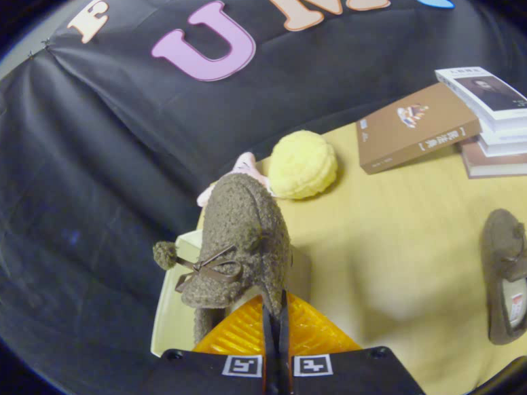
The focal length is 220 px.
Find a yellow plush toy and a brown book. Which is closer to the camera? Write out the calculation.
Yellow plush toy: pixel (301, 175), depth ≈ 43.0 cm
Brown book: pixel (398, 134), depth ≈ 37.7 cm
Depths: 37.7 < 43.0
Closer: brown book
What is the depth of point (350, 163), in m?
0.484
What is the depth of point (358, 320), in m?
0.302
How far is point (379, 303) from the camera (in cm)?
30.1
